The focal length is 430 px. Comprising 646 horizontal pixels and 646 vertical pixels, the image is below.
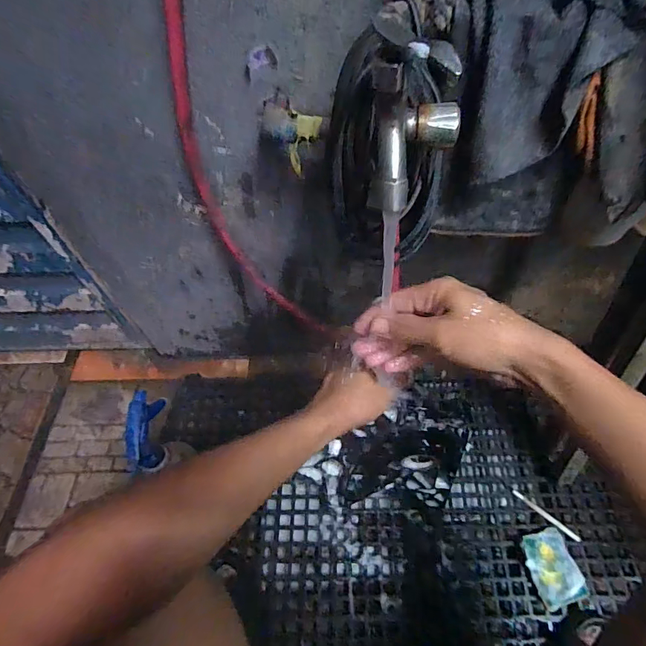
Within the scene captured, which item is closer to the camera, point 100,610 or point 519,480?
point 100,610

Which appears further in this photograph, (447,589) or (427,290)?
(447,589)

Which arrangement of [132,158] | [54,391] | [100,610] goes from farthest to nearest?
[54,391] > [132,158] > [100,610]

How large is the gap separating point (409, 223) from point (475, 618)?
0.626m

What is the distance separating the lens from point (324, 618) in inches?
26.33

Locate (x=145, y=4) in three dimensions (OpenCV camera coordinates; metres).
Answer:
(-0.162, -0.294, 0.395)

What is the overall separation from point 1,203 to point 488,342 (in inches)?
27.74

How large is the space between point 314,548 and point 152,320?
1.696 ft

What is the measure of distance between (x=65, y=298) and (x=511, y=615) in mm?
940

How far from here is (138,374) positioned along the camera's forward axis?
0.959 meters

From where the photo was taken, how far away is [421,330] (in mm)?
327

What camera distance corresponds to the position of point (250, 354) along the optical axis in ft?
3.078

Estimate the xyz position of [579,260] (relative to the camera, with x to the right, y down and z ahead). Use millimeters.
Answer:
(412, -100, 669)

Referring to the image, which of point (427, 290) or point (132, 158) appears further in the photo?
point (132, 158)

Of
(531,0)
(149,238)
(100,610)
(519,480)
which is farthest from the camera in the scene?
(519,480)

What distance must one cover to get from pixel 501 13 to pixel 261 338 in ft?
2.360

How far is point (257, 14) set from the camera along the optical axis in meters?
0.410

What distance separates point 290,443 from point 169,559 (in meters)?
0.117

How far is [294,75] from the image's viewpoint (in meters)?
0.455

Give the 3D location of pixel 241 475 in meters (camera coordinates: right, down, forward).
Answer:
(-0.057, 0.109, 0.311)

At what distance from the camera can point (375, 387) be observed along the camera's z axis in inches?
15.98

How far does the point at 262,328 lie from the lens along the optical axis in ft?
3.033

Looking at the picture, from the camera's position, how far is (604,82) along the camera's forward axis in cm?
34.7
